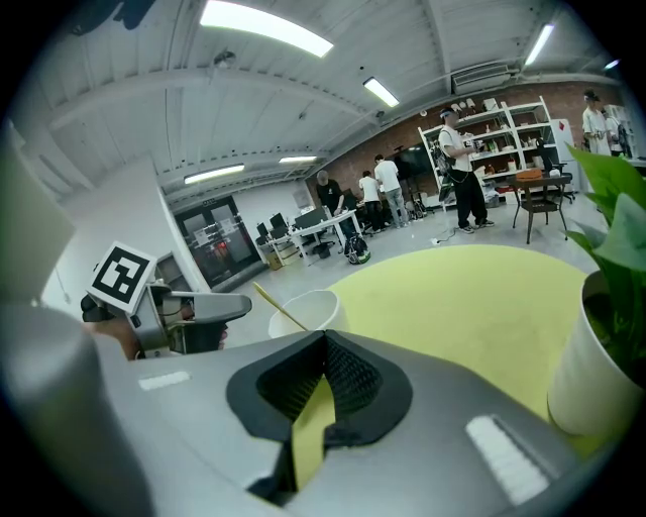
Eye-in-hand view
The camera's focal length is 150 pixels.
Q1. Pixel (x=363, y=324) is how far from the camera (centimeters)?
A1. Somewhere near 24.0 centimeters.

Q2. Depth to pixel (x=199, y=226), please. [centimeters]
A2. It's 361.7 centimeters away.

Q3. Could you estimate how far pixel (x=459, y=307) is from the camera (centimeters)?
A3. Somewhere near 17.6 centimeters.

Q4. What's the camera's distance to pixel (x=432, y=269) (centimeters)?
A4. Approximately 29.6 centimeters.

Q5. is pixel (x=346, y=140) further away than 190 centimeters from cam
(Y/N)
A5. Y

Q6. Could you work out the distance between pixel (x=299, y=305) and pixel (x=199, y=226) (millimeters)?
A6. It comes to 5024 millimeters.

